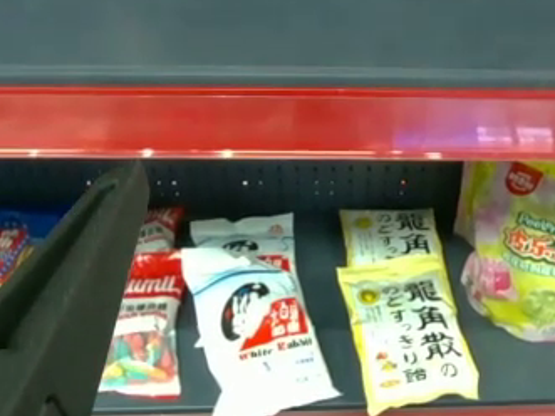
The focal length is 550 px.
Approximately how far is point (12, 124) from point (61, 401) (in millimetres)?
260

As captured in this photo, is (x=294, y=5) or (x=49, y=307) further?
(x=294, y=5)

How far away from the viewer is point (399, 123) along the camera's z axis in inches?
11.58

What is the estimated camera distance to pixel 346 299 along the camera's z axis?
635 millimetres

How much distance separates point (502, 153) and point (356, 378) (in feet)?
1.17

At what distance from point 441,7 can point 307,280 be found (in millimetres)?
391

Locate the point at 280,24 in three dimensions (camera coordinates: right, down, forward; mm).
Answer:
(3, -112, 337)

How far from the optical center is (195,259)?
61.6 cm

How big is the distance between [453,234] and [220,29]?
47.5cm

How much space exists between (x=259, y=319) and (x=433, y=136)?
34.6cm

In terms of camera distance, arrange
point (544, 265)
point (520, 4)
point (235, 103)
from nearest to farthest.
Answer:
point (235, 103) < point (520, 4) < point (544, 265)

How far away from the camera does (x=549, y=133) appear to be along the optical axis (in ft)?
0.96

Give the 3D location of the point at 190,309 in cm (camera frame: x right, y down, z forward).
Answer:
(-9.9, 11.7, 64.5)

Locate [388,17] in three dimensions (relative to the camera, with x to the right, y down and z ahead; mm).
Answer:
(69, -118, 338)

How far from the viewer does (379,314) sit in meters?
0.61

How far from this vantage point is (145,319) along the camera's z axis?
61.3 cm

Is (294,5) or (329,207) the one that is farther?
(329,207)

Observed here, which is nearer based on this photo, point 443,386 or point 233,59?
point 233,59

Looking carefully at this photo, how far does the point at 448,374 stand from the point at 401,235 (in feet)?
0.61

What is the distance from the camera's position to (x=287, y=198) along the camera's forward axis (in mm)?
726

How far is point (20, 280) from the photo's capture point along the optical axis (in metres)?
0.09

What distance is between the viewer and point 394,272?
2.138ft

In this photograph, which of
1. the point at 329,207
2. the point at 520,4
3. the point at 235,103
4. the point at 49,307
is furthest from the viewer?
the point at 329,207
